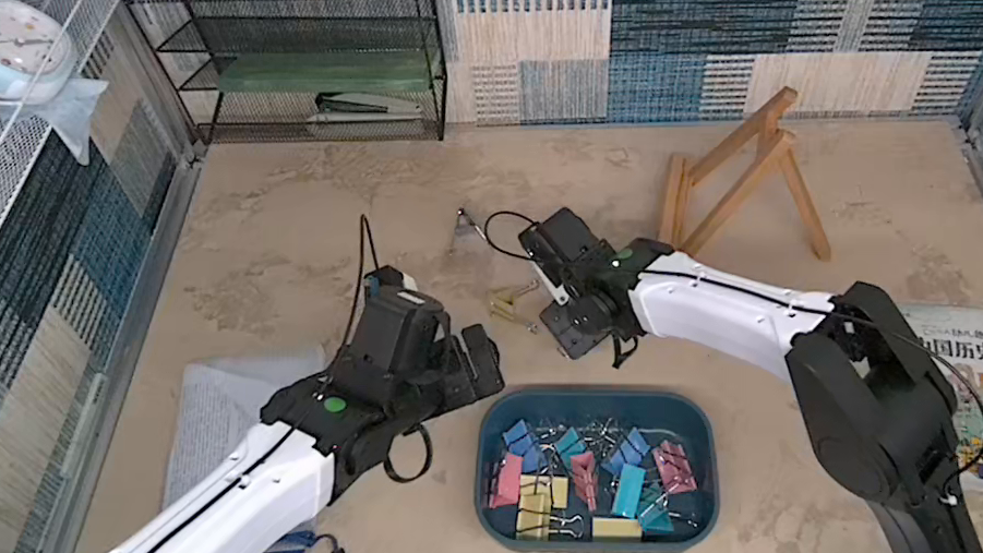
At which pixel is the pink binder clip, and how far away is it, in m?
(671, 456), 0.882 m
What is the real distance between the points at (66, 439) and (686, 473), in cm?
71.0
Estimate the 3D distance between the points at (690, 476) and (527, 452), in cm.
17.6
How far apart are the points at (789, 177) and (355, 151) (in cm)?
61.3
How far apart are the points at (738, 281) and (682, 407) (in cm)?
27.5
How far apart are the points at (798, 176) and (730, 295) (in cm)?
36.8
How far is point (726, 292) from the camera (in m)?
0.650
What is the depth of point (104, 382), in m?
1.015
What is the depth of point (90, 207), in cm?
101.5
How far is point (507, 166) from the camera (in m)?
1.193
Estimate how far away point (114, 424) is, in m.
0.948
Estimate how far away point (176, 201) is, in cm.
121.0
